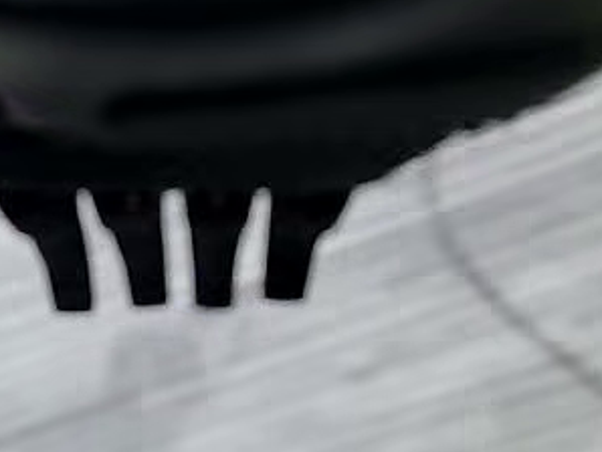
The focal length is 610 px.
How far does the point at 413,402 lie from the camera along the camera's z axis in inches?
23.57

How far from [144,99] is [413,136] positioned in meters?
0.031

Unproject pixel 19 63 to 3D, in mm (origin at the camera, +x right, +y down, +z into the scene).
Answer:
(-26, -15, 56)

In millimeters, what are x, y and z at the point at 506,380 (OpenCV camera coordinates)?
(192, 148, 599)

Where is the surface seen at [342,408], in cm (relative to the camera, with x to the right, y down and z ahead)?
(4.2, 18.3, 60.2)

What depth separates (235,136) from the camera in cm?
7.1

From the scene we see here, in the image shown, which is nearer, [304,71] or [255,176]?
[304,71]

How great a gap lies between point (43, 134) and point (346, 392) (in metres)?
0.574

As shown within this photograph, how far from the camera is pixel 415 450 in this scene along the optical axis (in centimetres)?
58.2

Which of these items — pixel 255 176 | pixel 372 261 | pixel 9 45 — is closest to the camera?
pixel 9 45

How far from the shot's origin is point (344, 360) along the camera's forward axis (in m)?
0.619

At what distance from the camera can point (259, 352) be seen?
631 millimetres

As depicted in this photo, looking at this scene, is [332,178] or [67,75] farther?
[332,178]

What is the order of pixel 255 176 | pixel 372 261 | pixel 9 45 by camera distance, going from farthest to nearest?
pixel 372 261 > pixel 255 176 > pixel 9 45

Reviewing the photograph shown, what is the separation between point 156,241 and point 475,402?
1.693ft

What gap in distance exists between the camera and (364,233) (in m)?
0.659

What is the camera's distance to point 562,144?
0.671m

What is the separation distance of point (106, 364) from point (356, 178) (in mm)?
625

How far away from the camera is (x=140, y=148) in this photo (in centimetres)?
7.2

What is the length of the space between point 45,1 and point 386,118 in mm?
36

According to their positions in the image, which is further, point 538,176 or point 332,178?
point 538,176

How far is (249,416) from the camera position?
60.9 cm
